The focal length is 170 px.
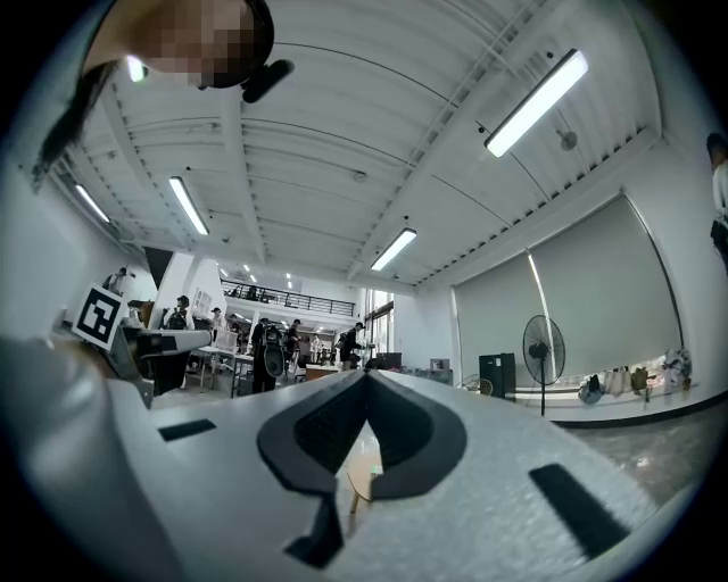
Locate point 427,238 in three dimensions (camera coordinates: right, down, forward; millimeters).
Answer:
(1004, -785, 2693)

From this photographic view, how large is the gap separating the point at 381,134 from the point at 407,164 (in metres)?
0.414

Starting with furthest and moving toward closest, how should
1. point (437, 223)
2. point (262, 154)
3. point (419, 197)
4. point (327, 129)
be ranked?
point (437, 223) → point (419, 197) → point (262, 154) → point (327, 129)

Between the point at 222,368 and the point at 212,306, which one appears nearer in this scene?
the point at 222,368

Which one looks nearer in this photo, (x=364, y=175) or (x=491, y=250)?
(x=364, y=175)

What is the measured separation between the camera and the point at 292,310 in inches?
238.98

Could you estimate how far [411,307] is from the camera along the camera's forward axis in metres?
4.702

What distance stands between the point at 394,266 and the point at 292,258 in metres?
2.219

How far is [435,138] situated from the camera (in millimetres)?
1256

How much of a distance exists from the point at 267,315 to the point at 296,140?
6.370 metres

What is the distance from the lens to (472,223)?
2258mm

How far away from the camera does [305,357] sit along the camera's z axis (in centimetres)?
386.2

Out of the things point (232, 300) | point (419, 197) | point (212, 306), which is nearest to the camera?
point (419, 197)

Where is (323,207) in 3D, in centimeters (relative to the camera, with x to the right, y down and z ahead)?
(-59.2, -107.7, 220.0)

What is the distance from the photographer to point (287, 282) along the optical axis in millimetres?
6165

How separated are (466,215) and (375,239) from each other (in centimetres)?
141.0

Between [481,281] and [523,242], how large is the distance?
107.3 centimetres

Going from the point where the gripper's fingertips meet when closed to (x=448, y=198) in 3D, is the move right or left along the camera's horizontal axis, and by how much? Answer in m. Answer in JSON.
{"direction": "right", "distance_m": 1.046}

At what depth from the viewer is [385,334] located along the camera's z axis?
20.176 ft

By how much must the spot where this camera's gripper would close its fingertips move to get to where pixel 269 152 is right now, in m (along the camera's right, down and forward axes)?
(-1.033, -1.468, 1.296)

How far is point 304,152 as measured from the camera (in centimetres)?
145.3

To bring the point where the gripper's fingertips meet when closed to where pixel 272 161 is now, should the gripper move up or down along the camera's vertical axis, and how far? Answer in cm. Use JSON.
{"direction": "up", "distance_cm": 142.6}

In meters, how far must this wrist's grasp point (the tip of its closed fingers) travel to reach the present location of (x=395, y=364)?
4.412

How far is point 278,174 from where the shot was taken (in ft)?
5.496

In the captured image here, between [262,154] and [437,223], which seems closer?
[262,154]

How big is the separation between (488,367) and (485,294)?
4.693 ft

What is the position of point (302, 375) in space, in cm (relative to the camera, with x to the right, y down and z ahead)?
(-153.5, 215.2, 364.6)
